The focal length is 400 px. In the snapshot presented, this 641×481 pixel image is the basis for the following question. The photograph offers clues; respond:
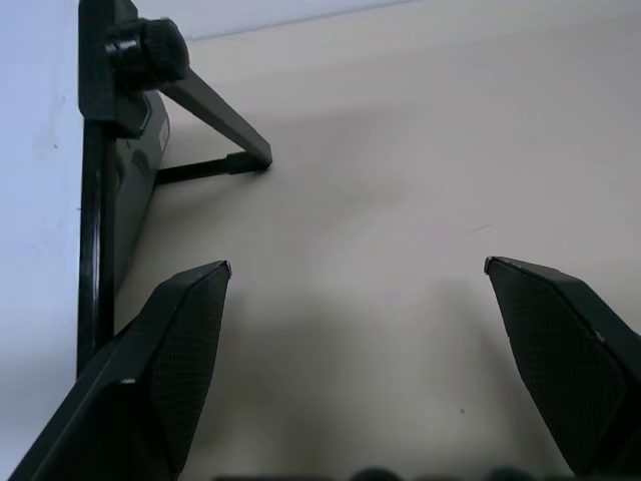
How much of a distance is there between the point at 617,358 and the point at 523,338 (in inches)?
1.02

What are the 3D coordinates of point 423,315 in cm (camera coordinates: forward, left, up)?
(11.7, -3.2, -2.2)

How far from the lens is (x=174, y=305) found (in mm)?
71

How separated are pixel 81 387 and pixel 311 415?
60 mm

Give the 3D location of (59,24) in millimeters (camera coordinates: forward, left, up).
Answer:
(103, 67, 57)

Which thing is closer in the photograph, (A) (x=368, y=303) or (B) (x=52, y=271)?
(B) (x=52, y=271)

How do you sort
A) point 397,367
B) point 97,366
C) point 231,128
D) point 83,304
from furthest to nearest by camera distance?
point 231,128
point 397,367
point 83,304
point 97,366

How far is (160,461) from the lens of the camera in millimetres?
68

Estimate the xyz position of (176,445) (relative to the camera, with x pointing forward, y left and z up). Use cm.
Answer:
(6.8, 2.4, -3.6)

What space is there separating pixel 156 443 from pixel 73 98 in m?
0.084

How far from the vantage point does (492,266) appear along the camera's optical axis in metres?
0.100

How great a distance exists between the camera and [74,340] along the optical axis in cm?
8.3

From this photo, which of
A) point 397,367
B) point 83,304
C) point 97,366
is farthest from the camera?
point 397,367

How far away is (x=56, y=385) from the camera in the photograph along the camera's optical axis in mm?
80

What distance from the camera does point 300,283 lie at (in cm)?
13.1

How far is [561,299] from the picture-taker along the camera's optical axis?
0.072m

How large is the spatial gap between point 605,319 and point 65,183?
11.6cm

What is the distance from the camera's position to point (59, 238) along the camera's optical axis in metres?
0.089

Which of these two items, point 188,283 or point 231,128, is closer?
point 188,283

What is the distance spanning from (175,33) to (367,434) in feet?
0.352

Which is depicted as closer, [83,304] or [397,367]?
[83,304]

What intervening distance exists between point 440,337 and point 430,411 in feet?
0.069

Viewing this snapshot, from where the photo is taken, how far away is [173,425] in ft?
0.219
